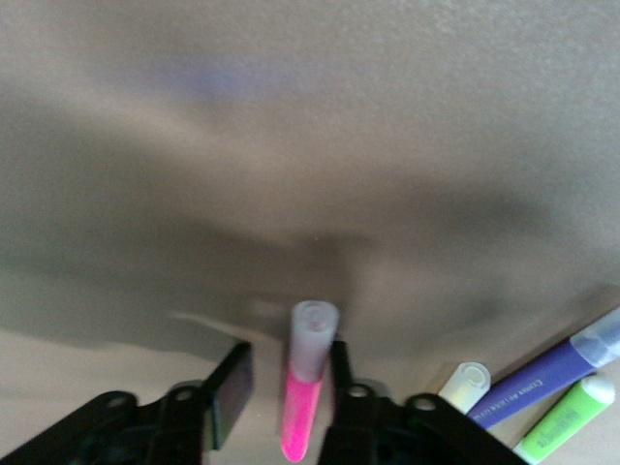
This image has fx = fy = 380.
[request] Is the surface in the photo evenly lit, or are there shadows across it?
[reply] Soft shadows fall across it
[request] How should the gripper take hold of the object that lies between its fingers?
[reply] Close the fingers gently on its sides
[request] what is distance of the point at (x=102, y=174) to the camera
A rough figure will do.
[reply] around 89 millimetres
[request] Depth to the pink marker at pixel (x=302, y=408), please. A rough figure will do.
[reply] around 159 millimetres
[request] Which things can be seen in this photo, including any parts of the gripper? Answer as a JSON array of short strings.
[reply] ["pink marker", "purple marker", "green marker", "white-ended object partly hidden by the gripper", "black gripper fingers", "greyish-beige surface"]
